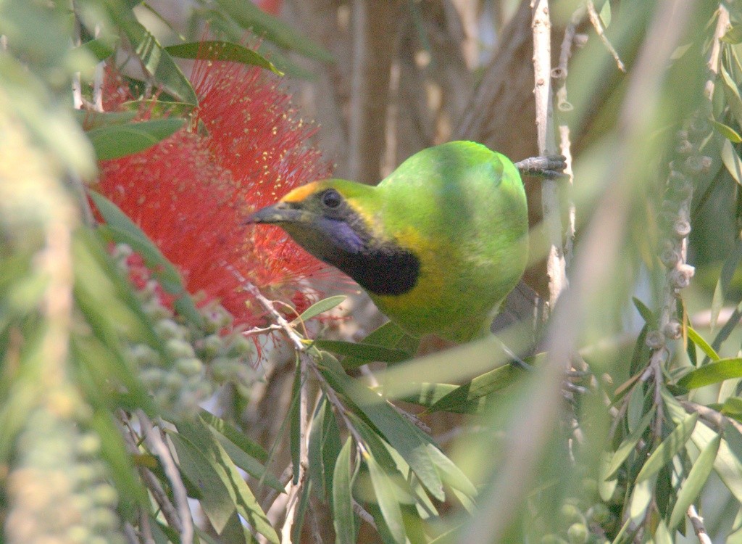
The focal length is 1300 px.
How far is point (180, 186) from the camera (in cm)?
41.2
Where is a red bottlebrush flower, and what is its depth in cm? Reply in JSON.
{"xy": [223, 187], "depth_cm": 43.9}
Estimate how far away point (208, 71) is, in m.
0.497
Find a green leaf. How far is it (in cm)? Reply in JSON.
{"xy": [391, 429], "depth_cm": 44.9}
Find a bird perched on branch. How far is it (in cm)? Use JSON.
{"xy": [422, 235], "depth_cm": 51.0}
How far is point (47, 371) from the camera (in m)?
0.296
